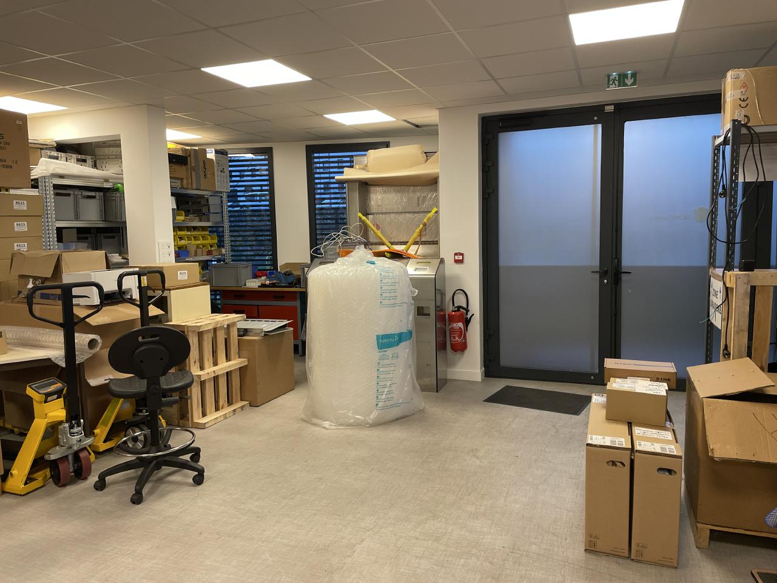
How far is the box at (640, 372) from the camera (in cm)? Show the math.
Opposite edges: (603, 371), (676, 376)
Real size ≈ 40.4 cm
Apparent size = sqrt((676 - 603)^2 + (376 - 371)^2) = 73 px
Focal length ≈ 580 px
Distance = focal length * real size / apparent size = 580 * 40.4 / 73 = 321.0 cm
